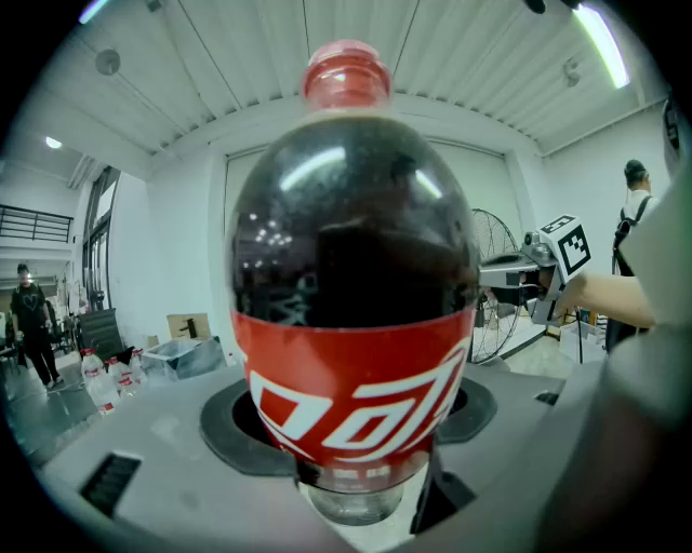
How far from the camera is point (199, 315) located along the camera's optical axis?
1066 millimetres

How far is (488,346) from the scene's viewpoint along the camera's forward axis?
1.253 metres

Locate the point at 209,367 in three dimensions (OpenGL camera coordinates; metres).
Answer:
(-0.995, -0.660, -0.871)

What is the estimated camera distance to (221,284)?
1.187 metres

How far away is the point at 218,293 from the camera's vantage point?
1.157m

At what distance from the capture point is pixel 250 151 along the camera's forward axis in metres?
1.231

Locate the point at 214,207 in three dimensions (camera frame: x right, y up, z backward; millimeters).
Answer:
(-1161, 598, -1131)

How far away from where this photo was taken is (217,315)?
1111 millimetres

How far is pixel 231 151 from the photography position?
1.189m

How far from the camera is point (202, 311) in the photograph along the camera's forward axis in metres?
1.078

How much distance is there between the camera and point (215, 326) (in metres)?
1.090
